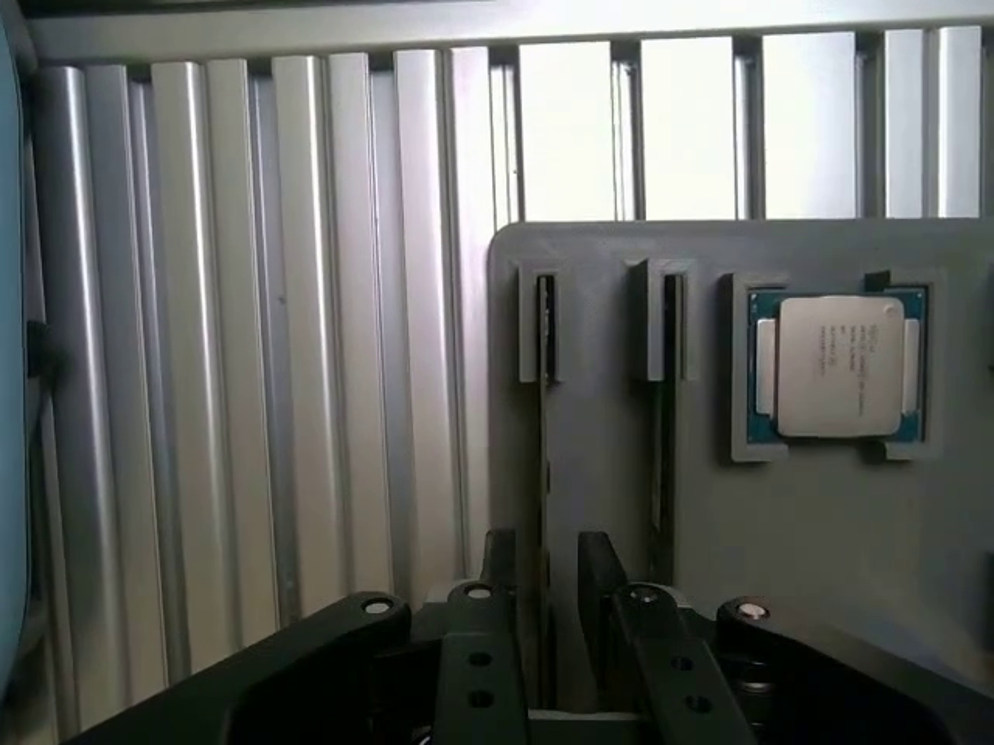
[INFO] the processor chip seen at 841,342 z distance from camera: 18 centimetres
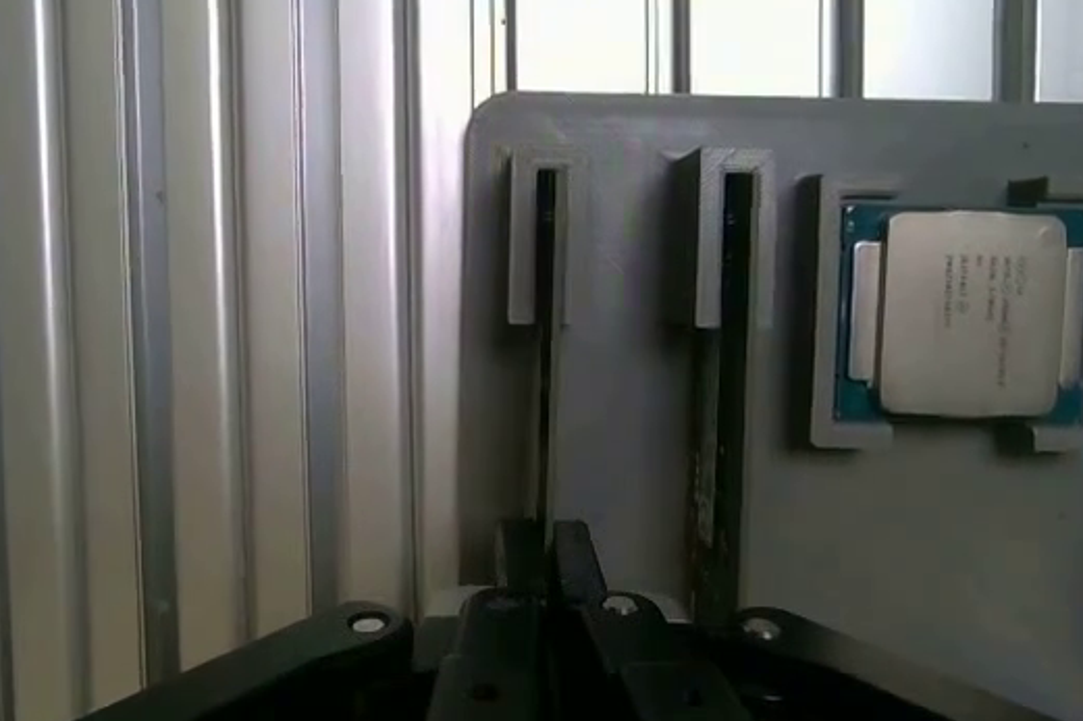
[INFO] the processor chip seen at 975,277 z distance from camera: 17 centimetres
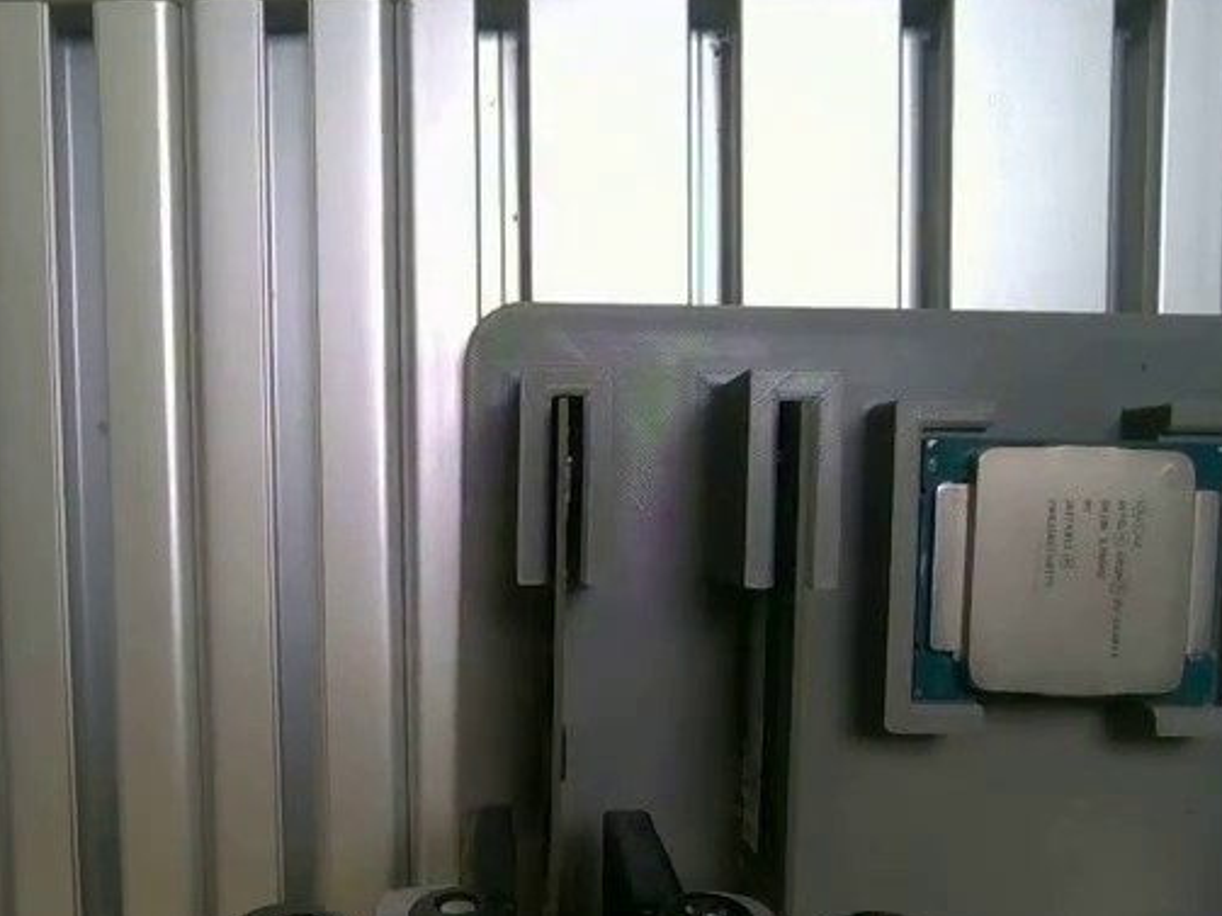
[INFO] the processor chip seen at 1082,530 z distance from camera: 16 centimetres
